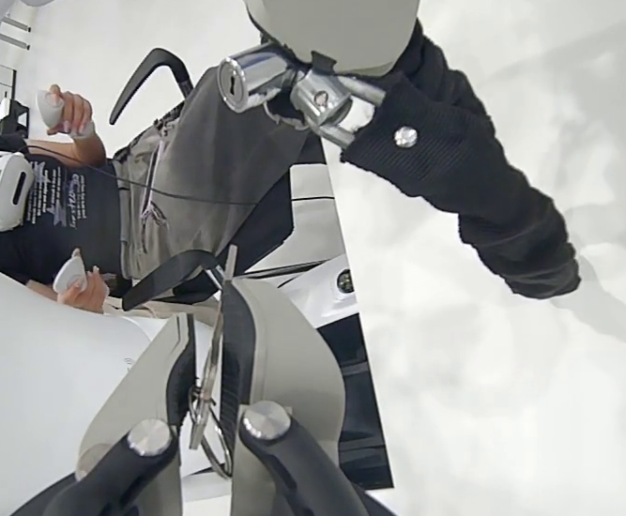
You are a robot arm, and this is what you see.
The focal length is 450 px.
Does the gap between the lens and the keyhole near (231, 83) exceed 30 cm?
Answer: no
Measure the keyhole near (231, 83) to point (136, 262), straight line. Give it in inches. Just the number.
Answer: 34.0
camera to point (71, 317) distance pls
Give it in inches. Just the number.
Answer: 16.0
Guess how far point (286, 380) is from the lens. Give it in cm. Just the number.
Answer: 9.4
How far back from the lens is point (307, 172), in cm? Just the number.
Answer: 108.4
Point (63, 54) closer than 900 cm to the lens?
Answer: yes
